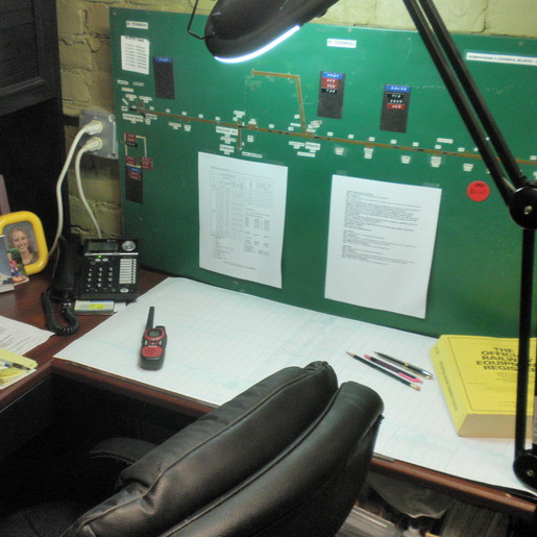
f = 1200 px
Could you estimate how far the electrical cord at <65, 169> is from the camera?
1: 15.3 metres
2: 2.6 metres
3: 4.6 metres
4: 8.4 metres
2
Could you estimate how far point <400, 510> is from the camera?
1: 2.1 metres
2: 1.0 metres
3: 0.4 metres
1
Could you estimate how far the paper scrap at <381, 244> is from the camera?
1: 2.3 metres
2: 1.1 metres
1
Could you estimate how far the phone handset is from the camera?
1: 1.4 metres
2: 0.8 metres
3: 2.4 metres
3
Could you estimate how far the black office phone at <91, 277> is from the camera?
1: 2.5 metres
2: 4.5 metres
1
